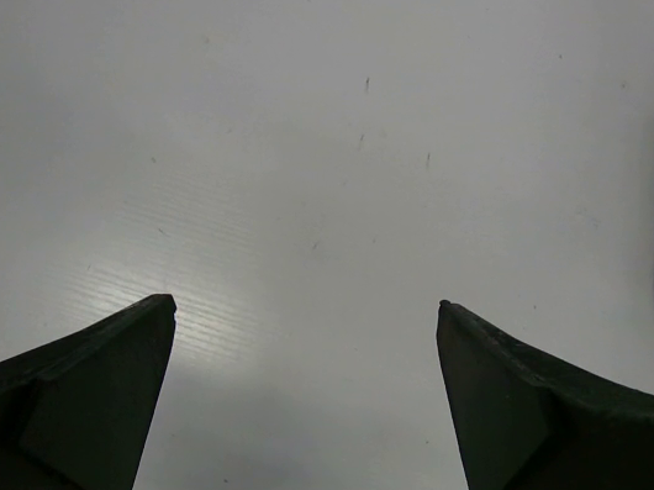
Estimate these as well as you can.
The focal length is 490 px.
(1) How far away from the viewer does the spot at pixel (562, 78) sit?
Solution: 49.9 cm
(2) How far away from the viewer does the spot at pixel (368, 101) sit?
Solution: 43.0 cm
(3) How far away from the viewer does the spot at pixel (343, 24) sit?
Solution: 44.2 cm
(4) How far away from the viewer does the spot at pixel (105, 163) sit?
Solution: 35.8 cm
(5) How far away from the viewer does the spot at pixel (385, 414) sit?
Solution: 37.1 cm
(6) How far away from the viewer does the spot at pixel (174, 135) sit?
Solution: 37.6 cm
